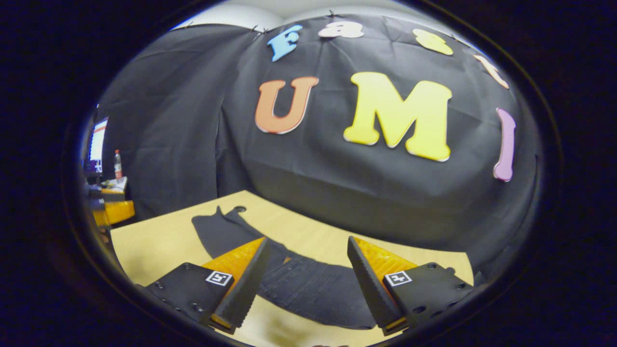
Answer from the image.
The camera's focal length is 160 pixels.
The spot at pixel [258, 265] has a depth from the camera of 9.7 cm.
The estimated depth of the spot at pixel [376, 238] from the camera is 63.8 cm.
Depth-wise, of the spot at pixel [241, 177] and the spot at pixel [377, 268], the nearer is the spot at pixel [377, 268].
